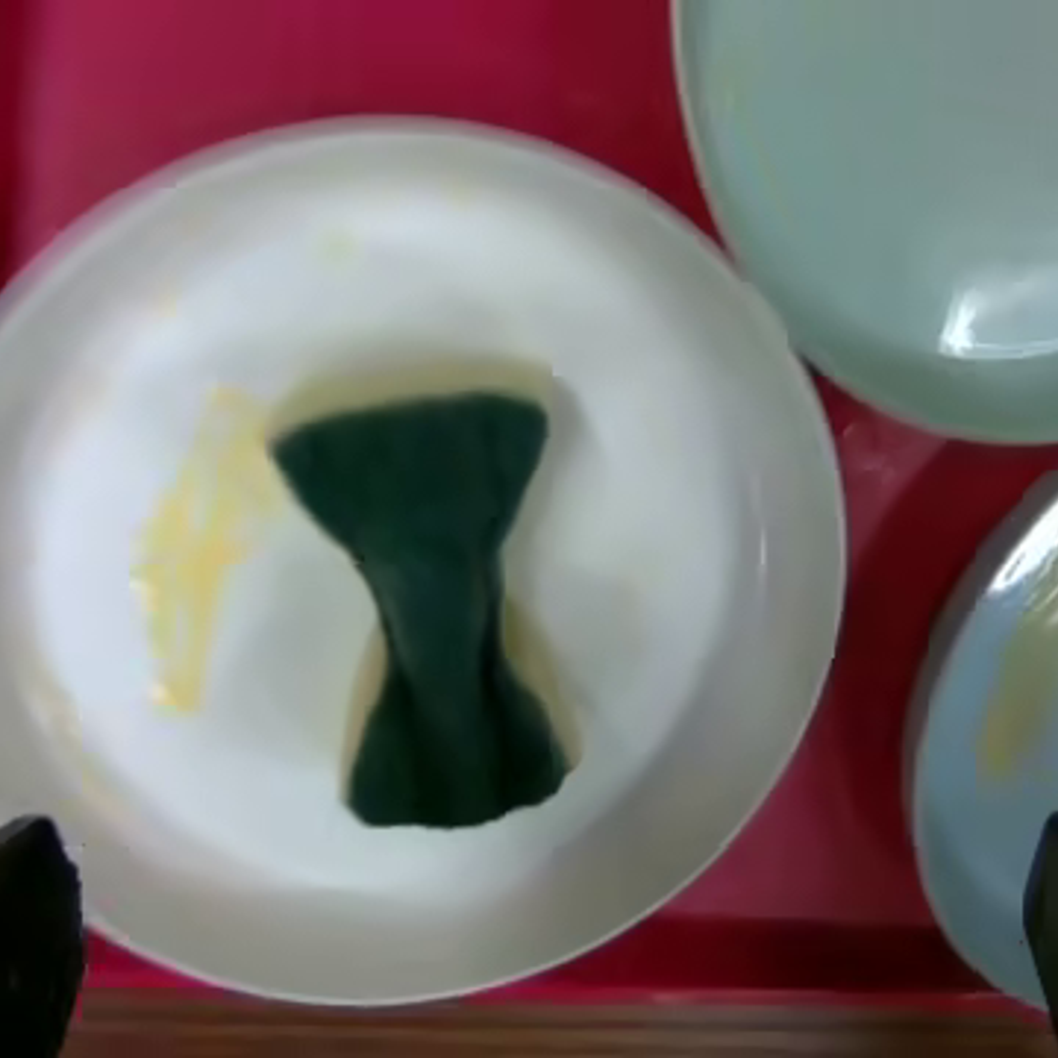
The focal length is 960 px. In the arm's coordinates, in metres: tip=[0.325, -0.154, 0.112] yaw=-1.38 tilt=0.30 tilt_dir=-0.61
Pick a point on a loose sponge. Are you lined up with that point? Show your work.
Loose sponge: pixel (427, 601)
Spot straight below the gripper: (445, 592)
Error right in the image ≈ -0.004 m
Error up in the image ≈ -0.002 m
Image right, in the arm's axes = (cos(yaw), sin(yaw)) = (cos(-1.38), sin(-1.38)) = (0.190, -0.982)
Image up, in the arm's axes = (-sin(yaw), cos(yaw)) = (0.982, 0.190)
Move = error right * image right + error up * image up = -0.004 * (0.190, -0.982) + (-0.002) * (0.982, 0.190) = (-0.003, 0.004) m
Target = tip + move = (0.325, -0.154) + (-0.003, 0.004) = (0.322, -0.150) m
Distance to move = sqrt((-0.003)^2 + 0.004^2) = 0.005 m
Lined up (within 0.02 m)? 0.005 < 0.02, so yes
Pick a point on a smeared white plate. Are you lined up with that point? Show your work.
Smeared white plate: pixel (86, 442)
Spot straight below the gripper: (445, 592)
Error right in the image ≈ -0.067 m
Error up in the image ≈ 0.026 m
Image right, in the arm's axes = (cos(yaw), sin(yaw)) = (cos(-1.38), sin(-1.38)) = (0.190, -0.982)
Image up, in the arm's axes = (-sin(yaw), cos(yaw)) = (0.982, 0.190)
Move = error right * image right + error up * image up = -0.067 * (0.190, -0.982) + 0.026 * (0.982, 0.190) = (0.013, 0.071) m
Target = tip + move = (0.325, -0.154) + (0.013, 0.071) = (0.338, -0.083) m
Distance to move = sqrt(0.013^2 + 0.071^2) = 0.072 m
Lined up (within 0.02 m)? 0.072 >= 0.02, so no
